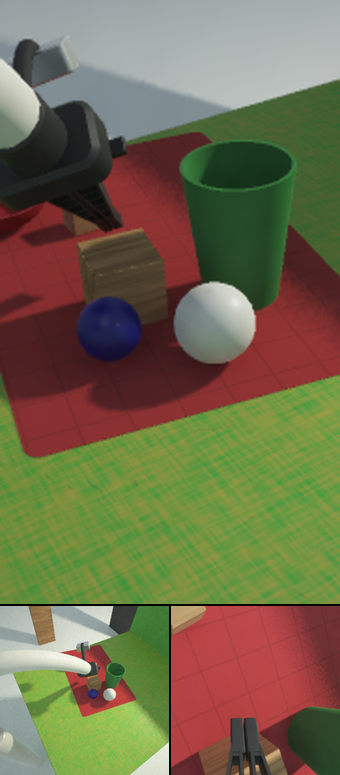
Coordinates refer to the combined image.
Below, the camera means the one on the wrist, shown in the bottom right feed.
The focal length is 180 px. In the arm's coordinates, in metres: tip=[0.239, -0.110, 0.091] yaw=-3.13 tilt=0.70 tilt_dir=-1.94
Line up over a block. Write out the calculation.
Block: at (178, 612)
Where the gripper would land if it went straight down: (223, 707)
Offset right in the picture ≈ -0.037 m
Offset up in the picture ≈ 0.073 m
Picture right, in the arm's axes = (cos(yaw), sin(yaw)) = (cos(-3.13), sin(-3.13)) = (-1.000, -0.012)
Picture up, in the arm's axes = (-sin(yaw), cos(yaw)) = (0.012, -1.000)
Move = offset right · picture right + offset up · picture up = -0.037 · (-1.000, -0.012) + 0.073 · (0.012, -1.000) = (0.038, -0.073) m
Target = tip + move = (0.239, -0.110) + (0.038, -0.073) = (0.277, -0.183) m
Distance to move = √(0.038² + (-0.073)²) = 0.082 m
Lined up to begin with (within 0.02 m)? 0.082 ≥ 0.02, so no
